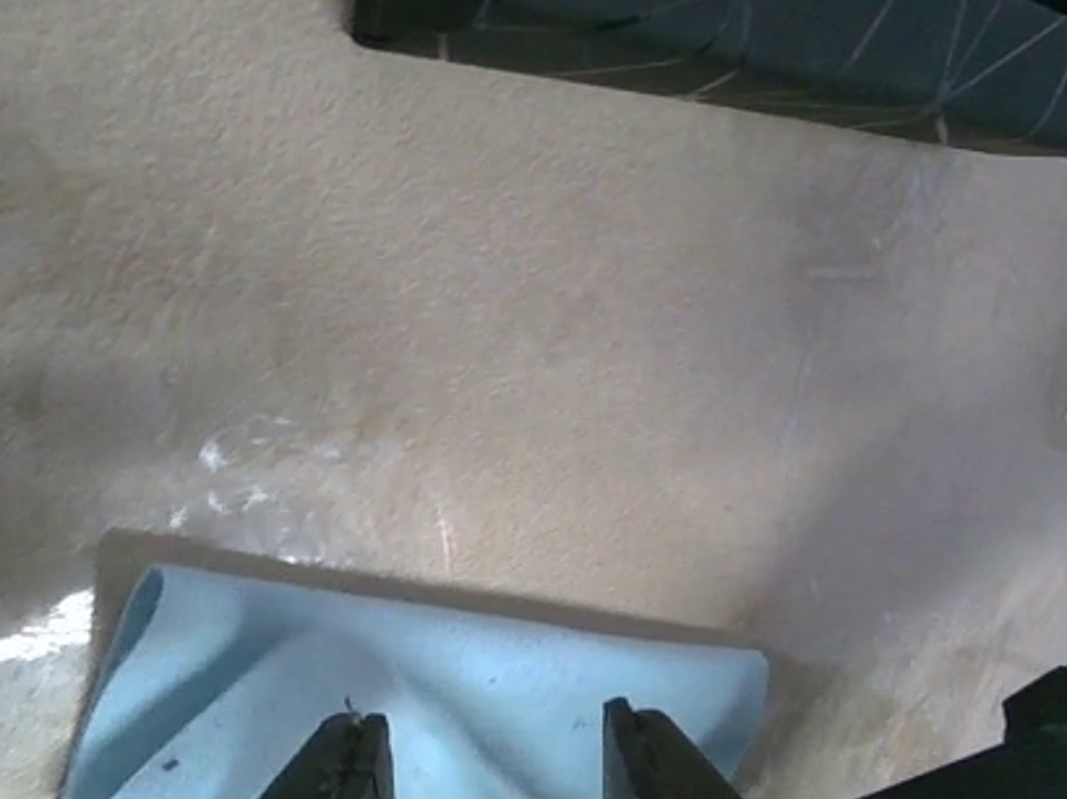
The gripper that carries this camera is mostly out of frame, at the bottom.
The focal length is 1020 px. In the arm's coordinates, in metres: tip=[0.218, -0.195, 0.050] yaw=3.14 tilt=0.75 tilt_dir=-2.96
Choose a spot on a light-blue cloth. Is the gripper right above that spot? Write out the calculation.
Light-blue cloth: at (230, 667)
Going straight down, the gripper lands at: (269, 608)
Gap right in the picture ≈ -0.006 m
Gap up in the picture ≈ -0.006 m
Picture right, in the arm's axes = (cos(yaw), sin(yaw)) = (cos(3.14), sin(3.14)) = (-1.000, 0.002)
Picture up, in the arm's axes = (-sin(yaw), cos(yaw)) = (-0.002, -1.000)
Move = gap right * picture right + gap up * picture up = -0.006 * (-1.000, 0.002) + (-0.006) * (-0.002, -1.000) = (0.006, 0.006) m
New position = tip + move = (0.218, -0.195) + (0.006, 0.006) = (0.224, -0.189) m
Length of the move = sqrt(0.006^2 + 0.006^2) = 0.008 m
Lined up (within 0.02 m)? 0.008 < 0.02, so yes
